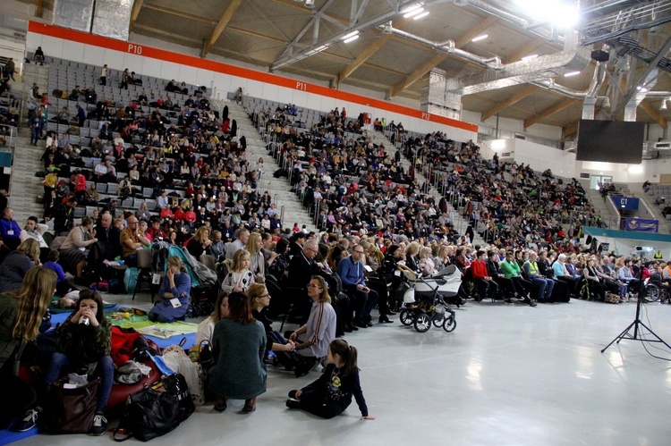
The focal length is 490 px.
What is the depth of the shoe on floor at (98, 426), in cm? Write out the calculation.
Edge pixels: (101, 414), (97, 435)
Actual size ≈ 14.6 cm
Size in the image = sqrt((101 - 97)^2 + (435 - 414)^2) = 21 px
Depth = focal length * actual size / size in the image = 490 * 14.6 / 21 = 340.7 cm
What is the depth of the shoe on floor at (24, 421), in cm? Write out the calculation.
Edge pixels: (14, 431), (36, 409)
Actual size ≈ 20.1 cm
Size in the image = sqrt((36 - 14)^2 + (431 - 409)^2) = 31 px
Depth = focal length * actual size / size in the image = 490 * 20.1 / 31 = 317.7 cm
